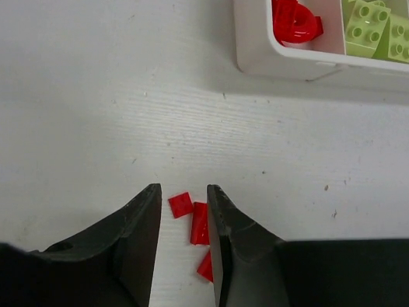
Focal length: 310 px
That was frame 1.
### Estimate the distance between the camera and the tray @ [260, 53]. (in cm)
approx. 21.5 centimeters

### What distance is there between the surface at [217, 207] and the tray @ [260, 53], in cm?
approx. 14.2 centimeters

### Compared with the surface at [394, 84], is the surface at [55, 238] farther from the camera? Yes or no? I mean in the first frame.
no

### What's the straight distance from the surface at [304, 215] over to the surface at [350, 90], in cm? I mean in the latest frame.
approx. 13.6 centimeters

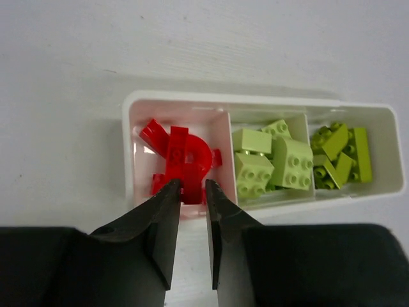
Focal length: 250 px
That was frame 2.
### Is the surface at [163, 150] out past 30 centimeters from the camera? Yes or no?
no

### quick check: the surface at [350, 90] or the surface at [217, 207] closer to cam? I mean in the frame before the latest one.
the surface at [217, 207]

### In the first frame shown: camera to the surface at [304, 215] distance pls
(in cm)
approx. 27.3 centimeters

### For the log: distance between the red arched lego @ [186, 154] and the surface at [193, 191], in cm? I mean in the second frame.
approx. 6.7 centimeters

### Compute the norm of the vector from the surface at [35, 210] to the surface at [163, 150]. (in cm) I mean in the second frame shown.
approx. 11.1 centimeters

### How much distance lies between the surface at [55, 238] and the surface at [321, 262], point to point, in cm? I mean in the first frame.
approx. 20.2 centimeters

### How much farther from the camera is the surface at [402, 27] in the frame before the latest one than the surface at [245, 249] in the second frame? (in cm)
22.4 centimeters

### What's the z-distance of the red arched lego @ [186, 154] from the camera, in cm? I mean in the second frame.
approx. 21.3 centimeters

